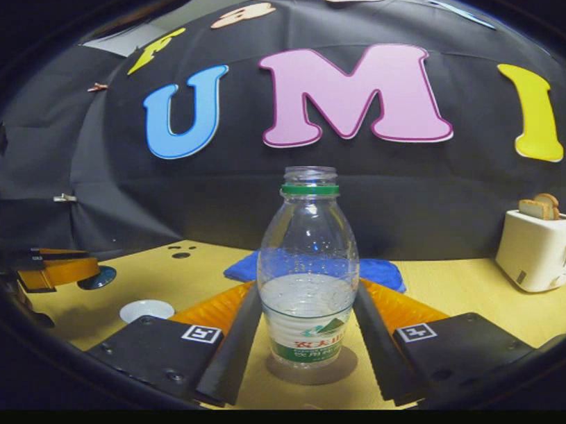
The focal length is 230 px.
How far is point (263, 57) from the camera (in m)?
0.471
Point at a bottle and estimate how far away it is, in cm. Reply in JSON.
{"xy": [308, 274], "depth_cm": 11.5}
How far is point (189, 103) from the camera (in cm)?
54.2
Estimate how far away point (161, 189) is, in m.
0.582
